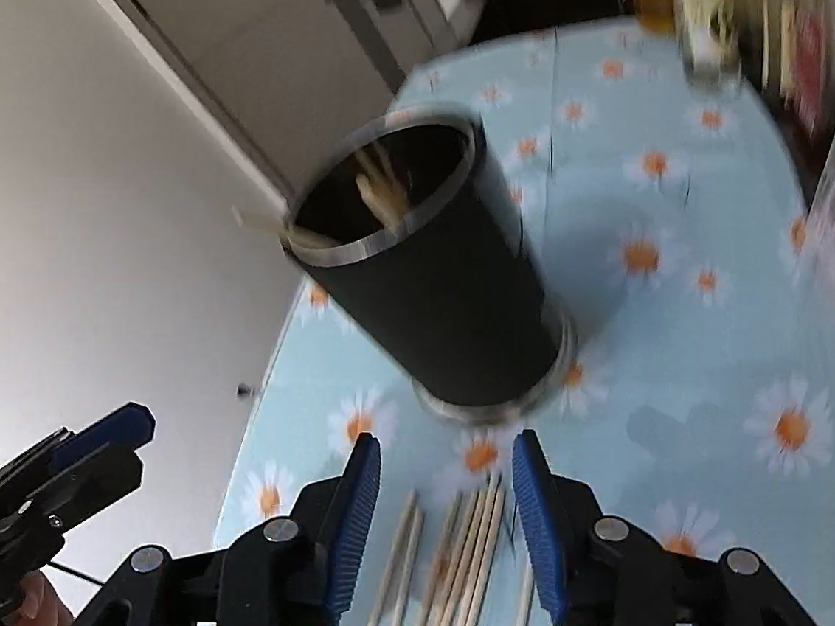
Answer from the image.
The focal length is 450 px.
<question>Which is closest to the camera between the black cylindrical holder and the daisy-print tablecloth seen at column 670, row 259?</question>
<answer>The black cylindrical holder</answer>
<question>For a two-finger grasp, how wide is the black cylindrical holder?</question>
<answer>0.095m</answer>
